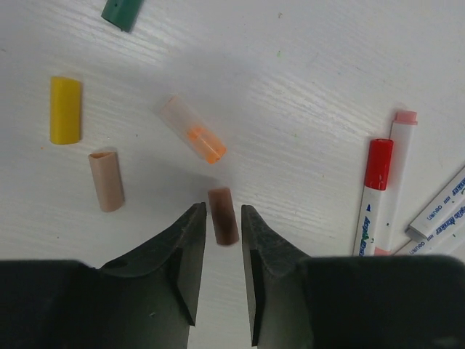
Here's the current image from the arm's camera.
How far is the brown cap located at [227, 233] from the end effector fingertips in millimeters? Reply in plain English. 19 mm away.
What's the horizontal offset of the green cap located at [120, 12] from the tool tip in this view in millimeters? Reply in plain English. 44 mm left or so.
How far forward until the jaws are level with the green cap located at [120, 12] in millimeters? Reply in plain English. Approx. 53 mm.
